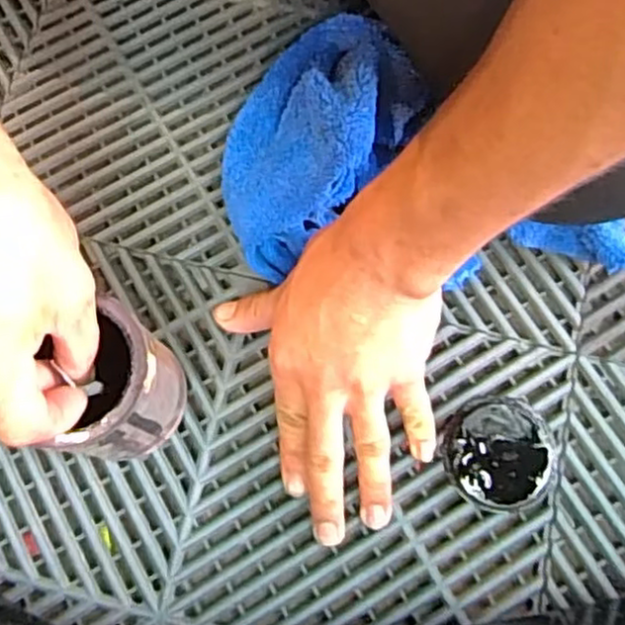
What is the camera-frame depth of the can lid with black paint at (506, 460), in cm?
41.4
